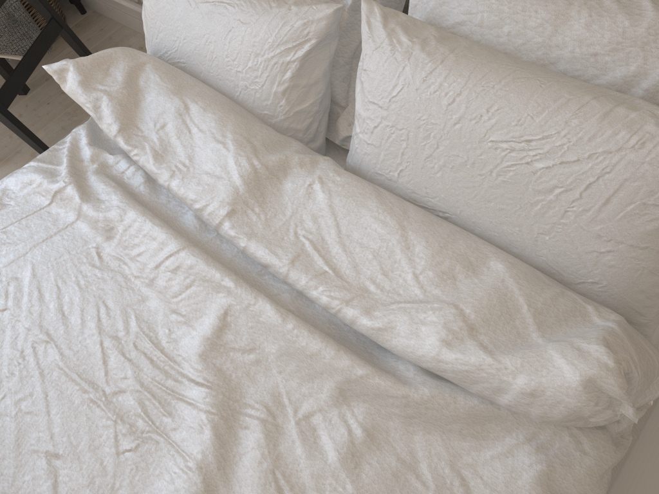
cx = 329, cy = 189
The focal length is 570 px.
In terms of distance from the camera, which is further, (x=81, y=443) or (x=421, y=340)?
(x=81, y=443)

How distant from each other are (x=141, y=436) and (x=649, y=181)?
0.71 m

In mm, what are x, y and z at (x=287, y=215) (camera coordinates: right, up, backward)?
(-64, -39, -876)

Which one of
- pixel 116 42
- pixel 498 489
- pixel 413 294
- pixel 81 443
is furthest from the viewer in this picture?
pixel 116 42

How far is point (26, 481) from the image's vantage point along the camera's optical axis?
0.77 meters

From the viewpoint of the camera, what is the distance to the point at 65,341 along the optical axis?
89cm

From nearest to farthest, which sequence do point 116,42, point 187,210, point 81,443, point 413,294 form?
point 413,294 < point 81,443 < point 187,210 < point 116,42

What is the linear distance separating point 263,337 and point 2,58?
1.79 m

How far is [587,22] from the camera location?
0.72m

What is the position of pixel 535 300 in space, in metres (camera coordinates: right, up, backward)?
(0.24, -0.13, -0.67)

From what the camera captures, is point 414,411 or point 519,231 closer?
point 414,411

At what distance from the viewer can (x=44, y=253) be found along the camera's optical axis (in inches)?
39.7

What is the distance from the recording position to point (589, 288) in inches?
28.0

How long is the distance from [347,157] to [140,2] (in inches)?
56.5

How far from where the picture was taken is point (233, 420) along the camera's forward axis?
29.5 inches

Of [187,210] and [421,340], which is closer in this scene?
[421,340]

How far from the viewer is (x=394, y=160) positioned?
2.76ft

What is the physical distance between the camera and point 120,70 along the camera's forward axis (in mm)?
1083

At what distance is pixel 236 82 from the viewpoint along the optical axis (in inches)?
40.7

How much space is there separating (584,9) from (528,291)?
37 centimetres

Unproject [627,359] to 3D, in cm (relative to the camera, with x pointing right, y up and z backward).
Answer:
(30, -17, -57)

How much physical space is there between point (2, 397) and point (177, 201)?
1.32ft

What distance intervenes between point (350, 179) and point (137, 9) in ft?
5.08
